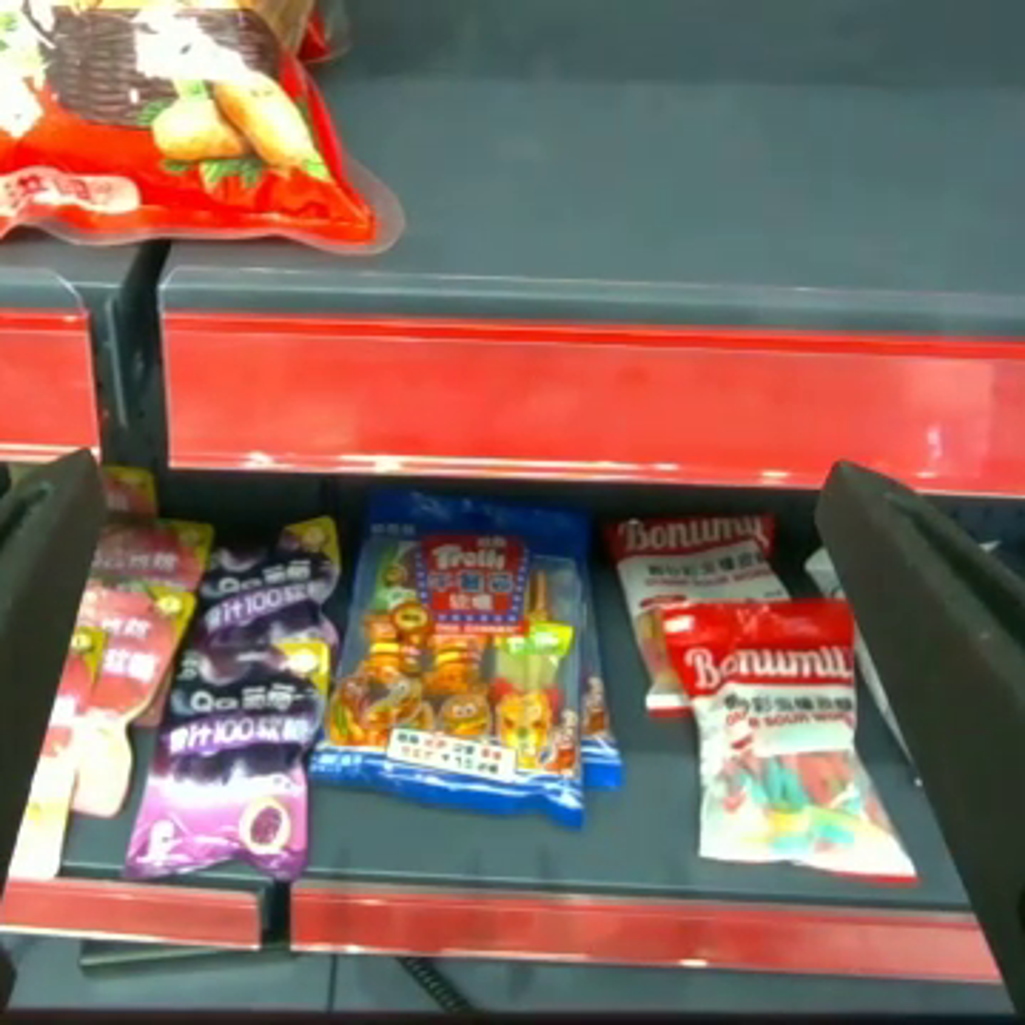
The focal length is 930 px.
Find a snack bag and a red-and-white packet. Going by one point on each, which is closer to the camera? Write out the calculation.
Snack bag: at (459, 681), depth: about 48.3 cm
Red-and-white packet: at (687, 556), depth: about 54.5 cm
Depths: 48.3 < 54.5
Closer: snack bag
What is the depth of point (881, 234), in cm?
26.2
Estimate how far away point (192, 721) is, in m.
0.479
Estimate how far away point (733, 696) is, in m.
0.478
